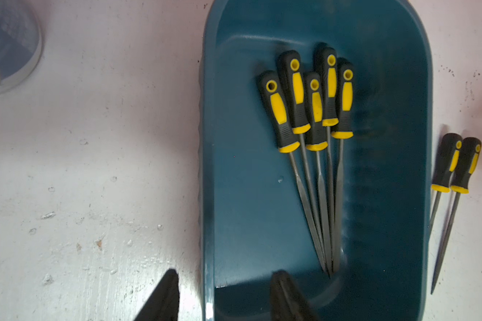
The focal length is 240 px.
Looking down the gripper's axis, the fingertips are behind the shallow teal plastic storage box at pixel (287, 4) by 12.4cm.
The shallow teal plastic storage box at pixel (287, 4) is positioned to the gripper's right.
In the wrist camera image, the vertical offset of the shallow teal plastic storage box at pixel (287, 4) from the gripper's pointing line is 9.4cm up.
